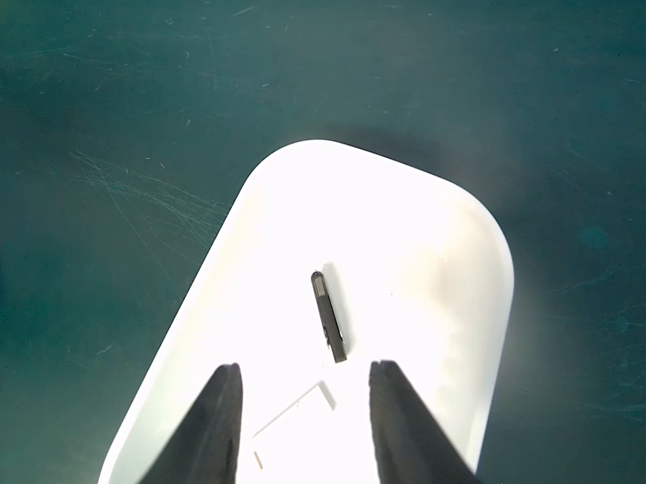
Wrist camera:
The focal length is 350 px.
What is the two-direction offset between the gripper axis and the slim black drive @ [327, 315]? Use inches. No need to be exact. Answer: right by 1 inch / down by 4 inches
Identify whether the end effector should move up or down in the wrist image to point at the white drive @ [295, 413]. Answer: down
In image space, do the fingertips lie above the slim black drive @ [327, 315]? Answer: no
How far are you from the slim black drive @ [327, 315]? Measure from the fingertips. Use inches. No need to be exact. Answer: 6 inches
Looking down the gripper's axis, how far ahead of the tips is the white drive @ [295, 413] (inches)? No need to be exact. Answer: 3 inches
